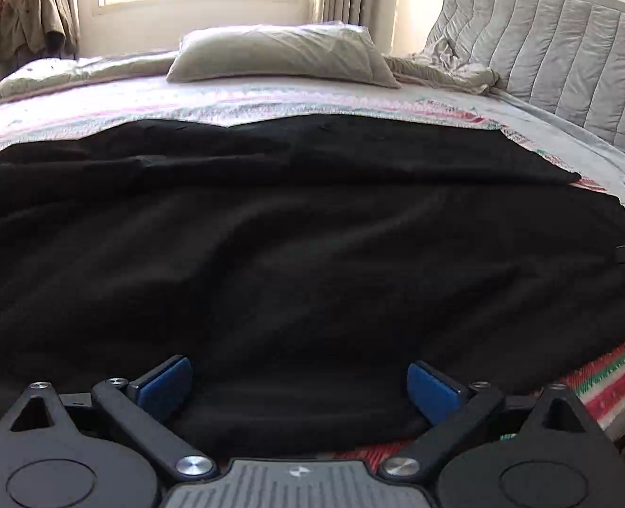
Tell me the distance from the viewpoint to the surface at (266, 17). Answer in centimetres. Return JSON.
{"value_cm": 207.7}
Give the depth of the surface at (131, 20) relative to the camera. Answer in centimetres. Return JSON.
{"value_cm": 175.9}
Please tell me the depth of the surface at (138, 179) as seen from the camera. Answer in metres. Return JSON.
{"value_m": 0.236}
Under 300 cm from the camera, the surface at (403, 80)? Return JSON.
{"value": true}
